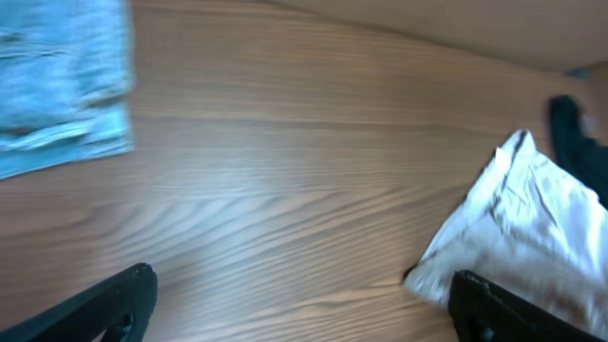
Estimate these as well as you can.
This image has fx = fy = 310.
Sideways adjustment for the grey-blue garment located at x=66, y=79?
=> It comes to 17.4 cm to the left.
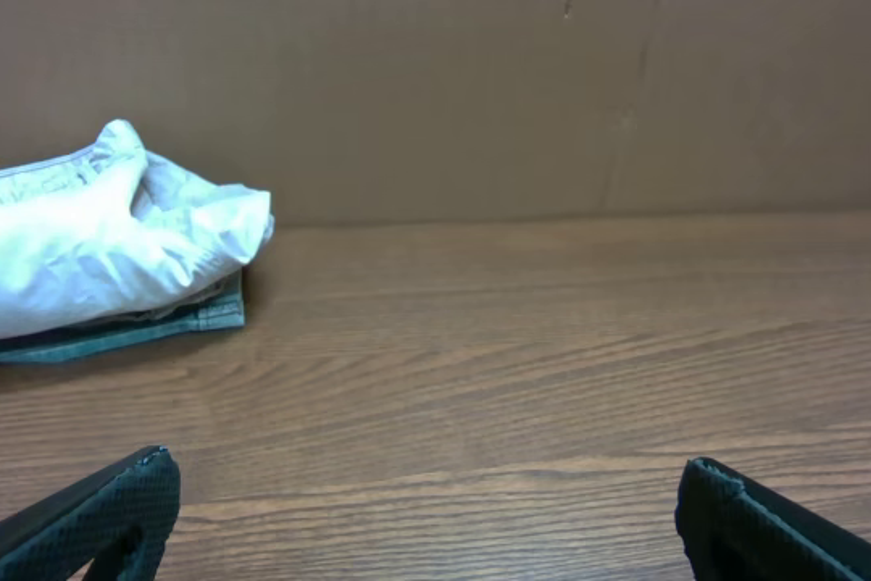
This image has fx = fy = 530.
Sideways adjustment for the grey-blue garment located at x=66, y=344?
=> It comes to 26.6 cm to the left.
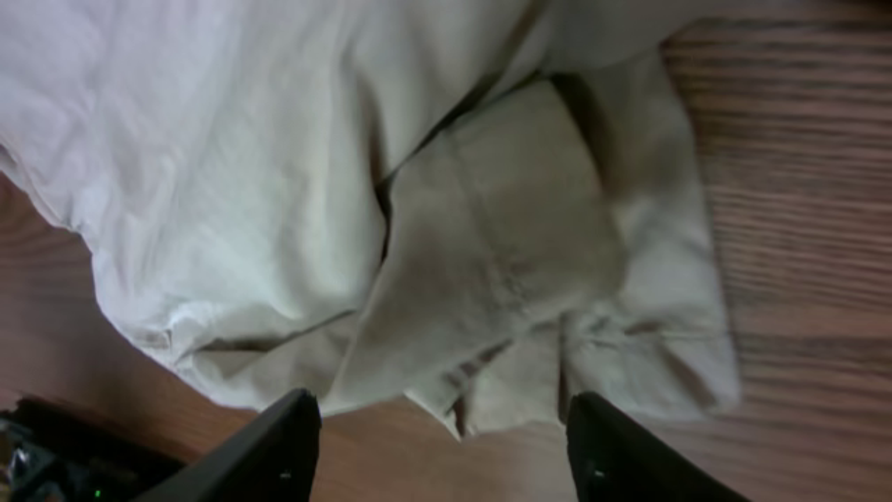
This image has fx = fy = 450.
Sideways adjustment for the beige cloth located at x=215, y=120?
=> It comes to 7.4 cm to the left.
